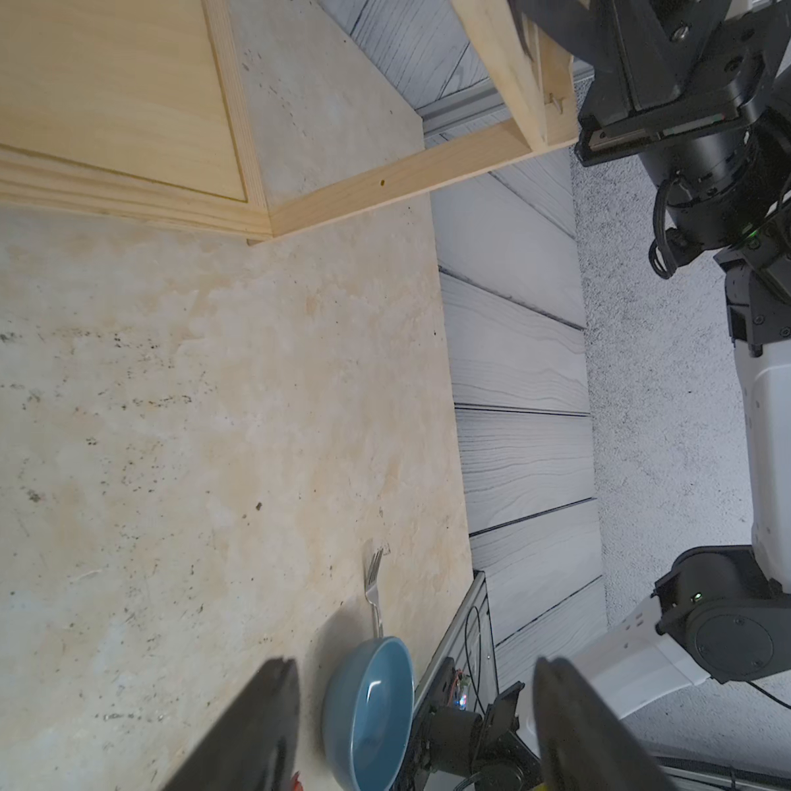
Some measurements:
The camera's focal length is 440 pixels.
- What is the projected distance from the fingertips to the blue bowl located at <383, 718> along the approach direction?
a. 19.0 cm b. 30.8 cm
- a
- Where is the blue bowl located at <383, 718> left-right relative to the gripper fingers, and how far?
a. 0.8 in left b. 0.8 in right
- a
